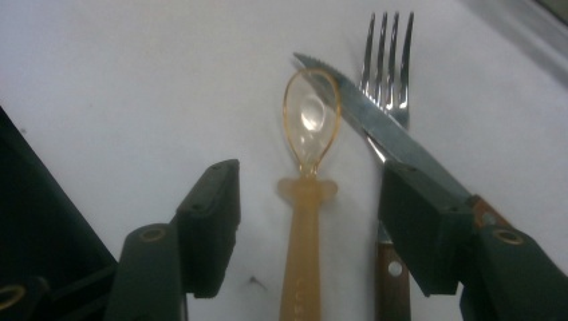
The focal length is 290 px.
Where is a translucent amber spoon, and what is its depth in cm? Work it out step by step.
Location: (312, 110)
Edge pixels: (281, 194), (332, 196)
Span in pixels = √((332 - 281)² + (196 - 194)²) = 51 px
Physical span ≈ 2.4 cm
Distance from the camera = focal length · physical span / span in pixels = 290 · 2.4 / 51 = 13.6 cm
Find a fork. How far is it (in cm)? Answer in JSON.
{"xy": [391, 277], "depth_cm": 12.2}
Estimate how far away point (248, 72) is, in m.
0.154
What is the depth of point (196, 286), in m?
0.071
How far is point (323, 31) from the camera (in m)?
0.155
